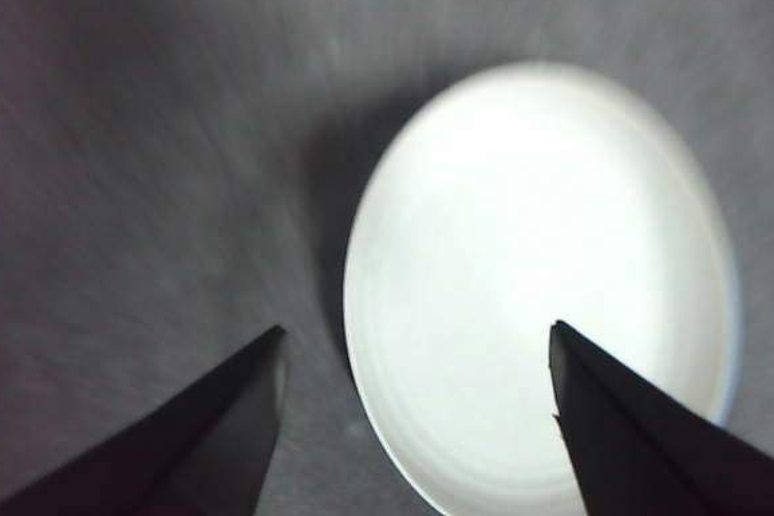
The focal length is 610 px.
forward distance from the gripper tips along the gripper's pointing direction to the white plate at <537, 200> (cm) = 17.0
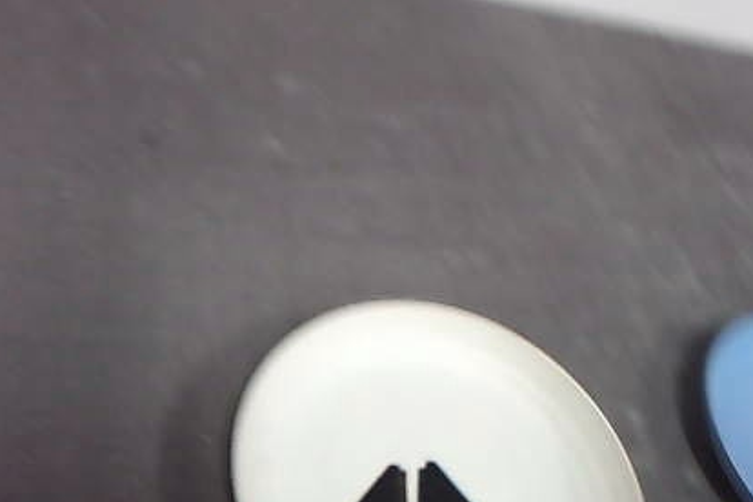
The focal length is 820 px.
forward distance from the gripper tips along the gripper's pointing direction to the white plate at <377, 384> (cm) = 27.9
